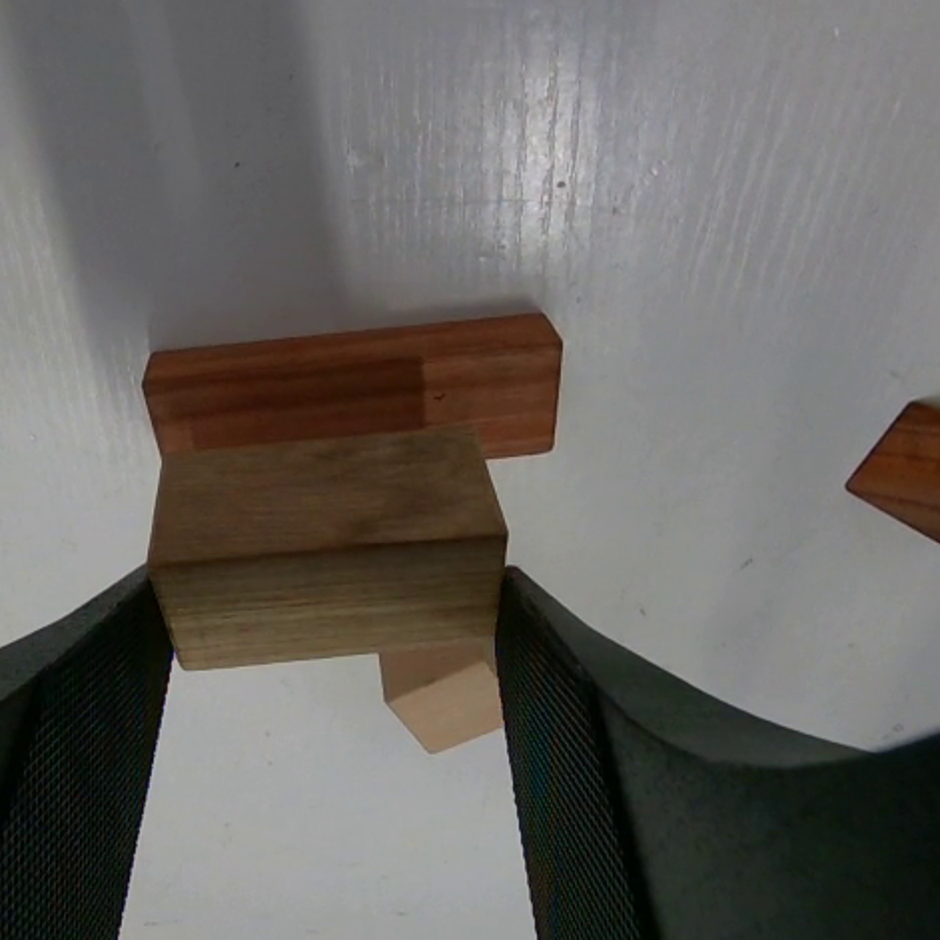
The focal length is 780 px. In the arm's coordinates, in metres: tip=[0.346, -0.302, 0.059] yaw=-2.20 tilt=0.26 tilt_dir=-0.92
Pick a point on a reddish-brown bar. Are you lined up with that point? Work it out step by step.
Reddish-brown bar: at (354, 384)
Going straight down, the gripper lands at: (335, 576)
Gap right in the image ≈ 0.006 m
Gap up in the image ≈ 0.021 m
Image right, in the arm's axes = (cos(yaw), sin(yaw)) = (cos(-2.20), sin(-2.20)) = (-0.589, -0.808)
Image up, in the arm's axes = (-sin(yaw), cos(yaw)) = (0.808, -0.589)
Move = gap right * image right + gap up * image up = 0.006 * (-0.589, -0.808) + 0.021 * (0.808, -0.589) = (0.013, -0.017) m
Target = tip + move = (0.346, -0.302) + (0.013, -0.017) = (0.359, -0.319) m
Distance to move = sqrt(0.013^2 + (-0.017)^2) = 0.021 m
Lined up (within 0.02 m)? 0.021 >= 0.02, so no
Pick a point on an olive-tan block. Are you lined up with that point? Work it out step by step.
Olive-tan block: at (330, 549)
Going straight down, the gripper lands at: (335, 576)
Gap right in the image ≈ -0.001 m
Gap up in the image ≈ 0.020 m
Image right, in the arm's axes = (cos(yaw), sin(yaw)) = (cos(-2.20), sin(-2.20)) = (-0.589, -0.808)
Image up, in the arm's axes = (-sin(yaw), cos(yaw)) = (0.808, -0.589)
Move = gap right * image right + gap up * image up = -0.001 * (-0.589, -0.808) + 0.020 * (0.808, -0.589) = (0.017, -0.011) m
Target = tip + move = (0.346, -0.302) + (0.017, -0.011) = (0.363, -0.313) m
Distance to move = sqrt(0.017^2 + (-0.011)^2) = 0.02025 m
Lined up (within 0.02 m)? 0.02025 >= 0.02, so no
